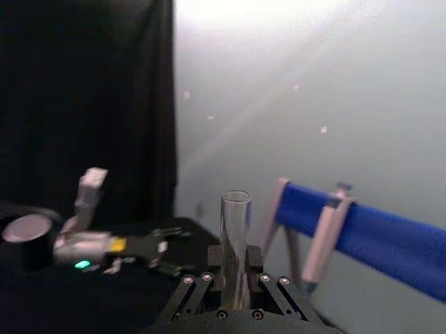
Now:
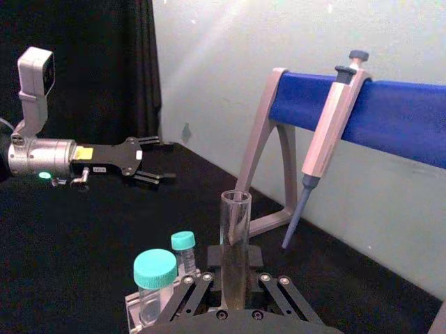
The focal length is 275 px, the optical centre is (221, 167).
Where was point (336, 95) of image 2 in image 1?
[327, 217]
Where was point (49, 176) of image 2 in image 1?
[86, 264]
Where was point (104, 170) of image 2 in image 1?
[132, 260]
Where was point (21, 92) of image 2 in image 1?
[78, 203]
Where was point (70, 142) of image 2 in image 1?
[107, 235]
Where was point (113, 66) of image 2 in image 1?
[137, 149]
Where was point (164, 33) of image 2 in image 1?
[184, 123]
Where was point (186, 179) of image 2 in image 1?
[199, 259]
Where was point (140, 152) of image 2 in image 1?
[163, 243]
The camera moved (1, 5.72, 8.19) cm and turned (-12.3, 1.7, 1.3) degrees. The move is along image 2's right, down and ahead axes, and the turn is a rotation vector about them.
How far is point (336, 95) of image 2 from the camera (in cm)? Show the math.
In image 1: (327, 217)
Lens distortion: small
Without the rotation = (327, 217) rotated by (12.3, -1.7, -1.3) degrees = (317, 155)
Shift in y = 155 − 95 = 60 px
Pixels from centre = 155 − 167 = -12 px
Depth = (focal length × move down − pixels from centre × move ahead) / shift = (275 × 5.72 − (-12) × 8.19) / 60 = (1573 − (-98.28)) / 60 = 1671.28 / 60 = 27.9 cm
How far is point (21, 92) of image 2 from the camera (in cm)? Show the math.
In image 1: (78, 203)
Lens distortion: small
Without the rotation = (78, 203) rotated by (12.3, -1.7, -1.3) degrees = (69, 147)
Shift in y = 147 − 92 = 55 px
Pixels from centre = 147 − 167 = -20 px
Depth = (focal length × move down − pixels from centre × move ahead) / shift = (275 × 5.72 − (-20) × 8.19) / 55 = (1573 − (-163.8)) / 55 = 1736.8 / 55 = 31.6 cm
